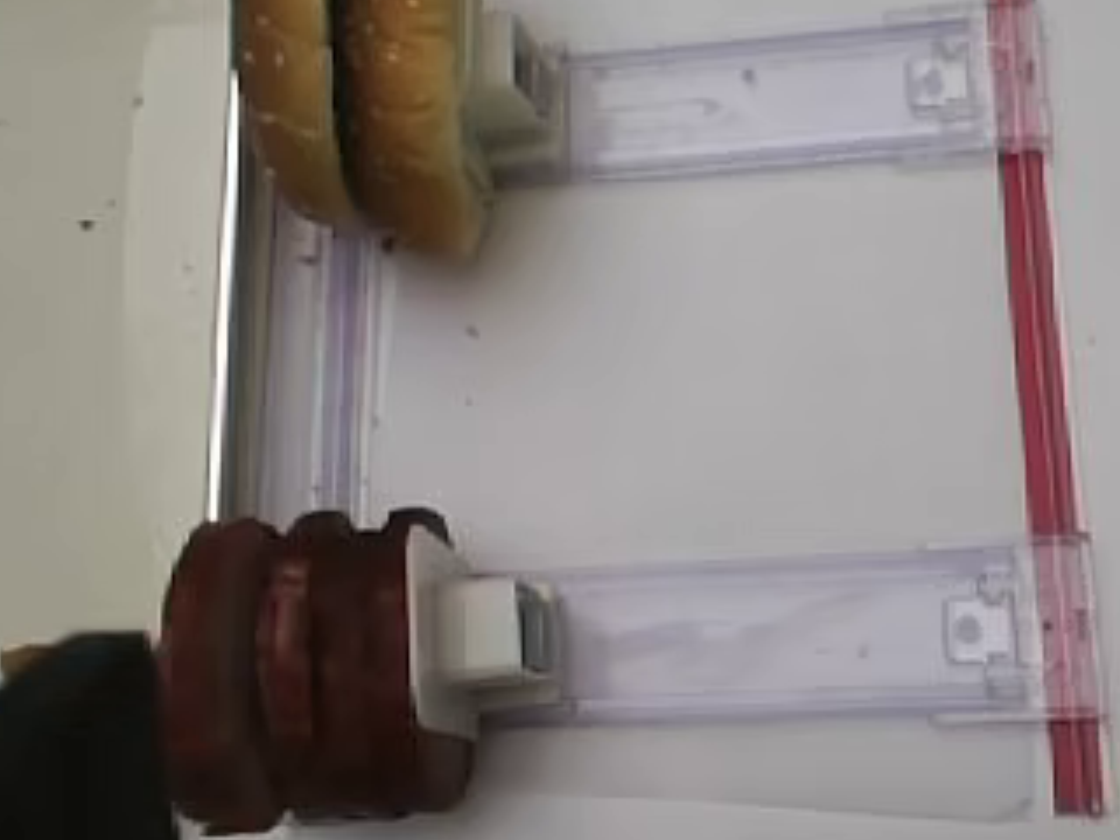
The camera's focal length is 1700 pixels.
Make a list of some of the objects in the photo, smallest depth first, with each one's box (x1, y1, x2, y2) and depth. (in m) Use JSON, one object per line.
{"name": "brown burger patty", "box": [158, 522, 284, 833], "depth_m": 0.320}
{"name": "clear plastic rail", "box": [497, 542, 1082, 724], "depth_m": 0.368}
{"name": "clear plastic rail", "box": [504, 0, 1046, 186], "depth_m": 0.407}

